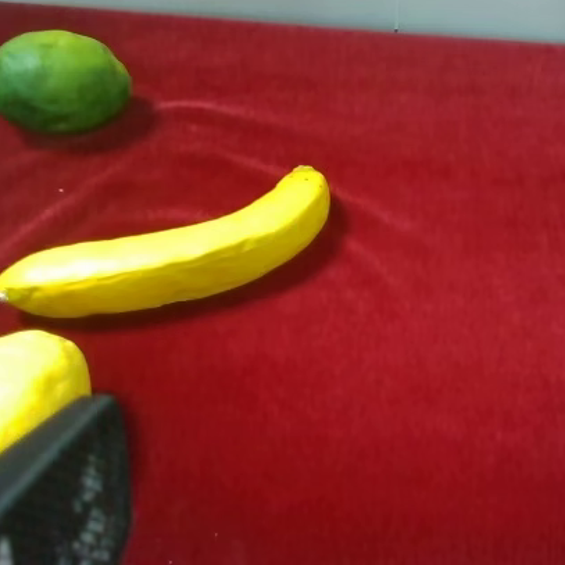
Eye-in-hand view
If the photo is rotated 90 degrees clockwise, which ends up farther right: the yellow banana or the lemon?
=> The yellow banana
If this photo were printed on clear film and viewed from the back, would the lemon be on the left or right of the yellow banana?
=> Right
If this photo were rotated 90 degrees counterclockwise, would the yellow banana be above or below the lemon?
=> Above
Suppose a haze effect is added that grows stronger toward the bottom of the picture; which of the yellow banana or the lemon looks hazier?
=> The lemon
